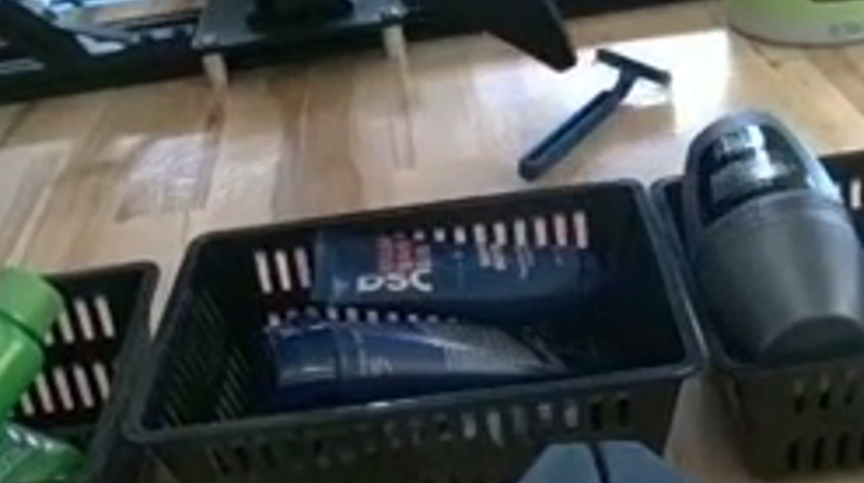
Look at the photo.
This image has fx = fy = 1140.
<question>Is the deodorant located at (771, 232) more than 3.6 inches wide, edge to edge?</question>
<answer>No.</answer>
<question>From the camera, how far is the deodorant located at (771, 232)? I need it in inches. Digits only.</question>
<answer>11.8</answer>
